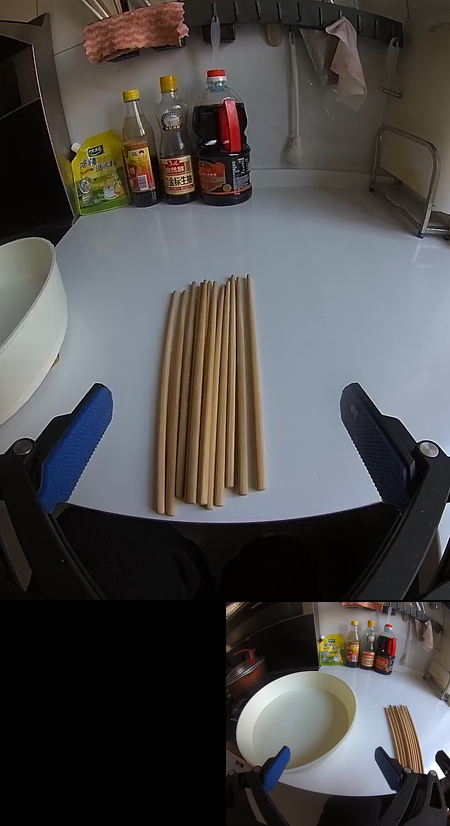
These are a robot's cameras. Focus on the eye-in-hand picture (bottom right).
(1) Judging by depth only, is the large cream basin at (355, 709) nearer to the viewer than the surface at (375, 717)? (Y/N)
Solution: Y
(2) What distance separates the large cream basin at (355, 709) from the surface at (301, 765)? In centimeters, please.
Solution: about 14.5 centimeters
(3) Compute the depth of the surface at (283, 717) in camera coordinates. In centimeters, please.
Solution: about 25.0 centimeters
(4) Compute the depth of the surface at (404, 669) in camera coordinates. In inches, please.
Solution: about 19.7 inches
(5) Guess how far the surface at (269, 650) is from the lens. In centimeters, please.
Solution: about 40.8 centimeters
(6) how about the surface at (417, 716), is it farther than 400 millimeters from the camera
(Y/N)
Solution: N
